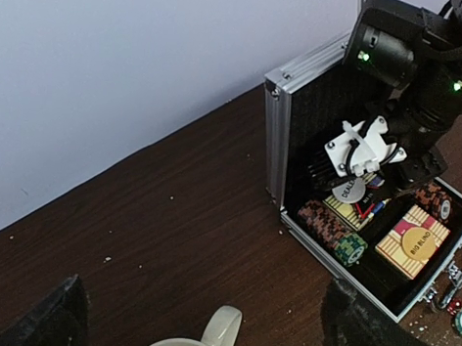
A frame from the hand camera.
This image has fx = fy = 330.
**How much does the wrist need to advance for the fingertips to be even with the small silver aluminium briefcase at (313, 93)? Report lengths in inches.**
about 8.4 inches

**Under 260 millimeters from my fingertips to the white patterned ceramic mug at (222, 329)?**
yes

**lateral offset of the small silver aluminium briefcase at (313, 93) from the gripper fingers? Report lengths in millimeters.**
99 millimeters right

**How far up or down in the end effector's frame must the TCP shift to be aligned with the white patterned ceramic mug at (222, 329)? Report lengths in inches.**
6.5 inches down

